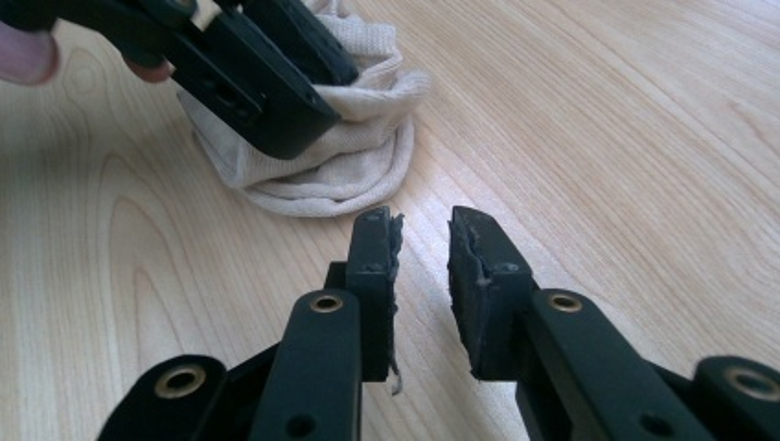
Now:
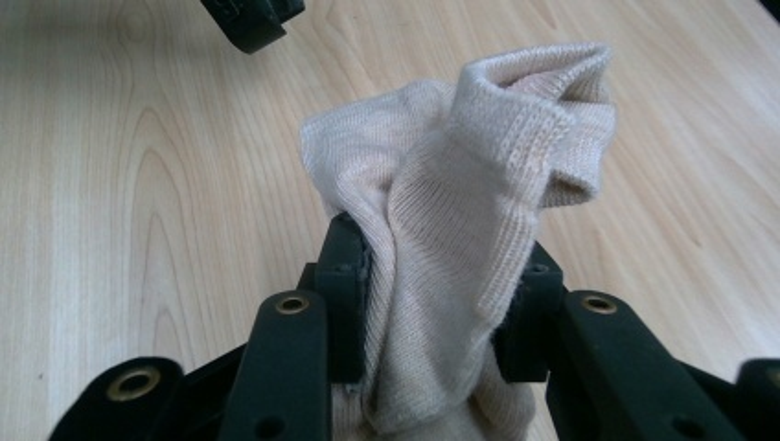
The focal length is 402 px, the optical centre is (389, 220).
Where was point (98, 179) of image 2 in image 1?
[64, 251]
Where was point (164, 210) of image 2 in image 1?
[149, 262]
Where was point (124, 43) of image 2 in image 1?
[74, 99]
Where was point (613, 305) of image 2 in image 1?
on the gripper
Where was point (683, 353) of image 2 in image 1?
out of view
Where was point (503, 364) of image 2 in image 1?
on the gripper
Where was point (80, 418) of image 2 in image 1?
on the gripper
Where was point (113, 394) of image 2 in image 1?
on the gripper
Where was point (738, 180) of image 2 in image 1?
out of view
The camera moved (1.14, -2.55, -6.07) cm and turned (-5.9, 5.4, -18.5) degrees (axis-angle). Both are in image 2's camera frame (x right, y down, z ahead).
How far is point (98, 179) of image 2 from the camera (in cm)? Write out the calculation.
Match in image 1: (64, 251)
Lens distortion: small
Without the rotation = (64, 251) rotated by (5.9, -5.4, 18.5) degrees = (7, 90)
Disparity in x = 7 - 98 = -91 px
Pixels from centre = 7 - 389 = -382 px
Depth = (focal length * move right - pixels from centre * move ahead) / disparity = (402 * 1.14 - (-382) * (-6.07)) / (-91) = (458.28 - 2318.74) / (-91) = -1860.46 / (-91) = 20.4 cm
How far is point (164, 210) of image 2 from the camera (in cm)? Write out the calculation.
Match in image 1: (149, 262)
Lens distortion: small
Without the rotation = (149, 262) rotated by (5.9, -5.4, 18.5) degrees = (99, 133)
Disparity in y = 133 - 210 = -77 px
Pixels from centre = 133 - 220 = -87 px
Depth = (focal length * move down - pixels from centre * move ahead) / disparity = (402 * (-2.55) - (-87) * (-6.07)) / (-77) = (-1025.1 - 528.09) / (-77) = -1553.19 / (-77) = 20.2 cm
